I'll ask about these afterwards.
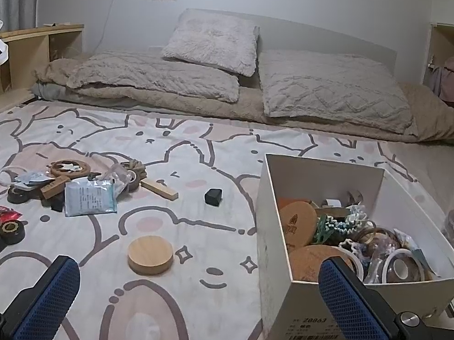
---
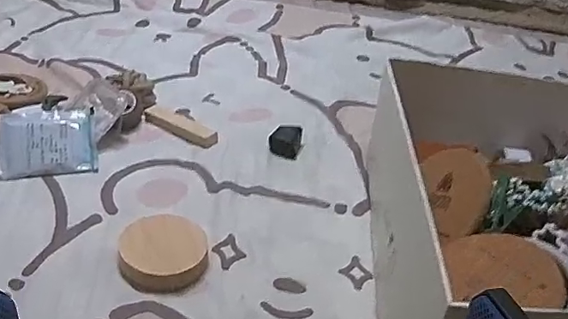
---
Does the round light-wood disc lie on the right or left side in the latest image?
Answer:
left
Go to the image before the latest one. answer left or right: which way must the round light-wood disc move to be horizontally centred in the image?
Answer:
right
